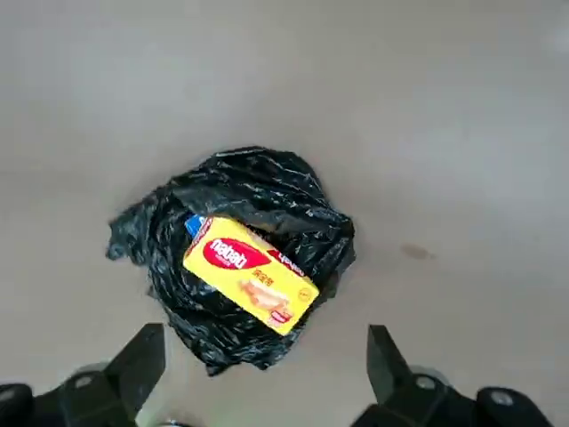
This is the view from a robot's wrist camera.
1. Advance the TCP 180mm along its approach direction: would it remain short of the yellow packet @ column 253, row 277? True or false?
True.
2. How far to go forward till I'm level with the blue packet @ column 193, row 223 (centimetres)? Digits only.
38.5
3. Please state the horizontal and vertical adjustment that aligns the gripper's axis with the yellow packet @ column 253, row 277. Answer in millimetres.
48 to the left / 87 down
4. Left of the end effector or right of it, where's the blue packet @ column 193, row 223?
left
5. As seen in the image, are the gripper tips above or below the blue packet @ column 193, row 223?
Below.
